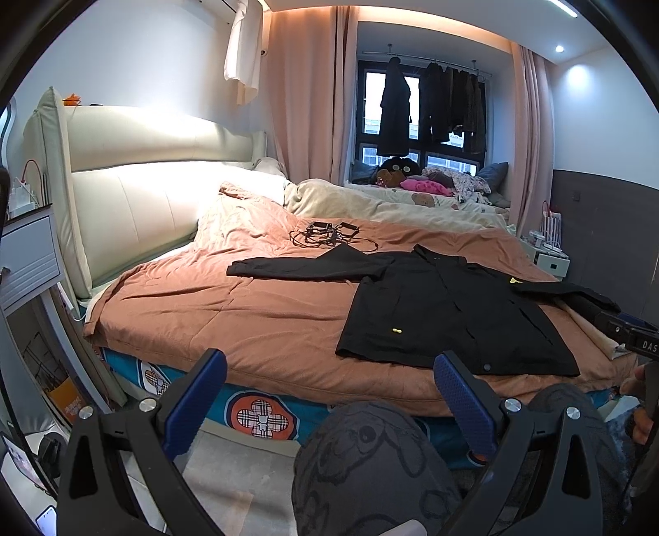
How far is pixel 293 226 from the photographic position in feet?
3.946

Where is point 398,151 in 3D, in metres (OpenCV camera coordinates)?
(0.684, -1.235, 2.175)

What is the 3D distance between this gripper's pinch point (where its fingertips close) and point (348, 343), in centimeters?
32.7

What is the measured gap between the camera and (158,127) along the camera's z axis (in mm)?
792

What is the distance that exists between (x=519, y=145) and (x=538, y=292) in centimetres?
173.1

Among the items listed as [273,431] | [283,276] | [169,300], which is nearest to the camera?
[273,431]

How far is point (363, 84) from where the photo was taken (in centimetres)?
235.5

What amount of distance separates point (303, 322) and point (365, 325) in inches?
5.16

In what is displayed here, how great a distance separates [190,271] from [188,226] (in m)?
0.452

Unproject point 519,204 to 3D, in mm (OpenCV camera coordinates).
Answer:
(1596, -624, 1608)

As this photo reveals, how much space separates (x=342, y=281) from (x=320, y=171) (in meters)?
1.457

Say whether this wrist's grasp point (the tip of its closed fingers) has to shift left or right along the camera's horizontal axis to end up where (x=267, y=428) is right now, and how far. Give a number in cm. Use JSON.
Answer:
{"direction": "left", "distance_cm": 13.0}

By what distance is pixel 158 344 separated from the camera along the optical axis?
0.428 metres

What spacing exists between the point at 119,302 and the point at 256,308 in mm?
406

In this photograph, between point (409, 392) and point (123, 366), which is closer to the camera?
point (409, 392)

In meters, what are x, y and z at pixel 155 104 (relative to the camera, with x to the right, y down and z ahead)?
(-0.856, -0.870, 0.812)

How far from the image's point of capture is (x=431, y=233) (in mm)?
1165

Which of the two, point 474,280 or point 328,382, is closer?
point 328,382

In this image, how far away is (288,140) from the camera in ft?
6.031

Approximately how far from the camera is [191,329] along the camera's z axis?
1.530 ft

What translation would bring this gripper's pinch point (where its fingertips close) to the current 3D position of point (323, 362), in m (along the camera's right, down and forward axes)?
(-0.007, 0.106, 0.285)

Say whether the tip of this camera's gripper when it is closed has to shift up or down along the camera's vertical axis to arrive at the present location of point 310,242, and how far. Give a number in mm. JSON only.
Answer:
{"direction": "up", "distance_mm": 200}

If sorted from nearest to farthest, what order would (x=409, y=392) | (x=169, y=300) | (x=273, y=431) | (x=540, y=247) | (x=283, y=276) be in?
(x=409, y=392), (x=273, y=431), (x=169, y=300), (x=283, y=276), (x=540, y=247)

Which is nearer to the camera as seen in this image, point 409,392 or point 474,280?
point 409,392

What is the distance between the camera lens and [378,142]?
2.140 m

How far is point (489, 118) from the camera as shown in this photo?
209.6cm

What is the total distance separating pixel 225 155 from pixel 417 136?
2.101 meters
